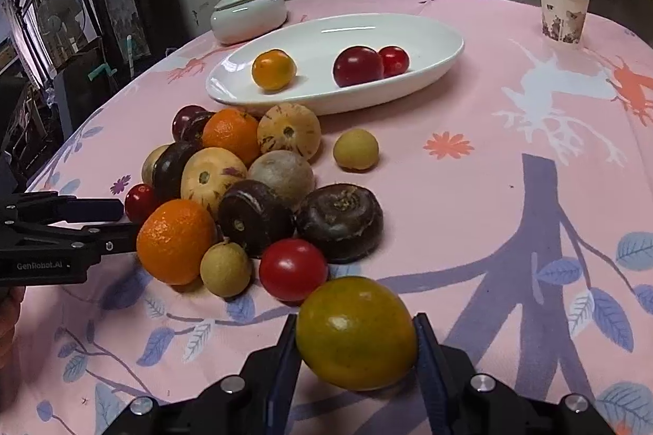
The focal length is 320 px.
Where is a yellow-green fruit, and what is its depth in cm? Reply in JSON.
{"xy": [356, 340], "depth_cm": 9.3}
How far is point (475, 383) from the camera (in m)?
0.074
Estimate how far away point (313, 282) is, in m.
0.138
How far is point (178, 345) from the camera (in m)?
0.140
